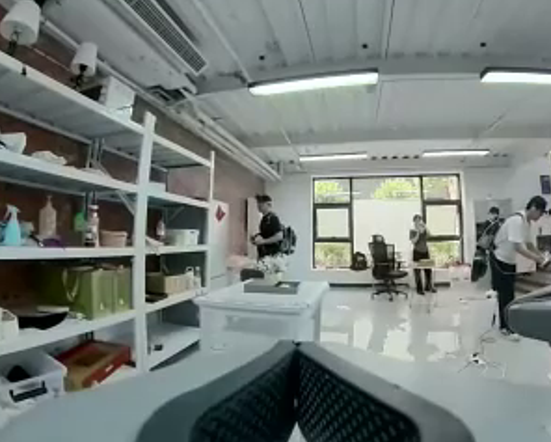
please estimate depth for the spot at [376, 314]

The spot at [376, 314] sits about 3742 mm away.

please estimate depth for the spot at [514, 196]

The spot at [514, 196] sits about 4750 mm away.

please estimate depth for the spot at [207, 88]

The spot at [207, 88] sits about 2839 mm away.

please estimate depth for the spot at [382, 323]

The spot at [382, 323] sits about 3304 mm away.

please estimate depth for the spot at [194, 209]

The spot at [194, 209] sits about 2794 mm away.

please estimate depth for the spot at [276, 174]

The spot at [276, 174] sits about 5462 mm away.

